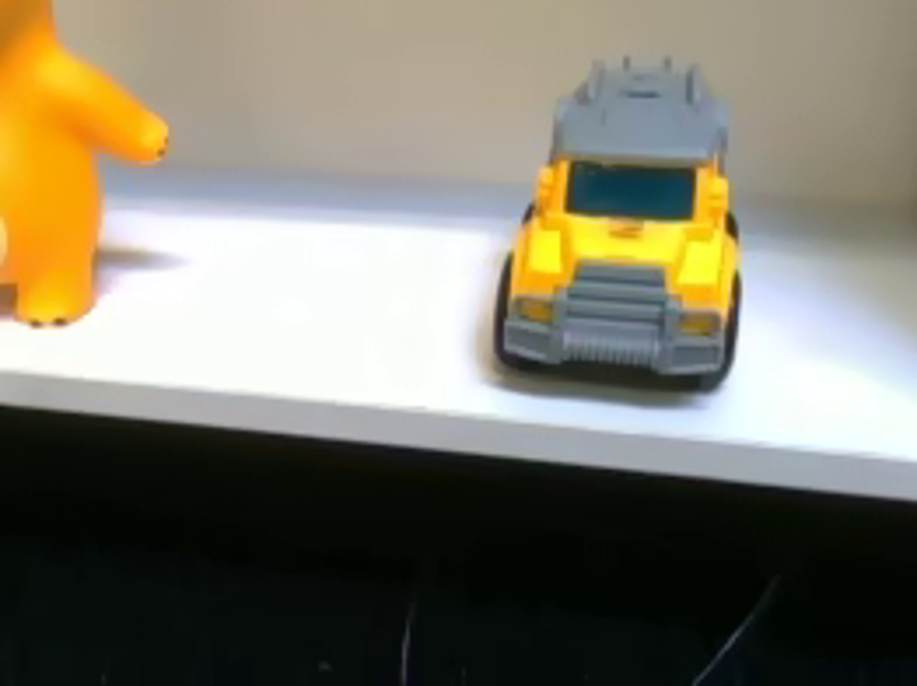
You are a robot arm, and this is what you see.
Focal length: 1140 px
**Question:** Which image direction, left or right, takes a centred tool away from the yellow toy truck?
(a) right
(b) left
**Answer:** b

**Question:** Which direction, left or right, would you tug the yellow toy truck to get it farther from the middle of the image?
(a) right
(b) left
**Answer:** a

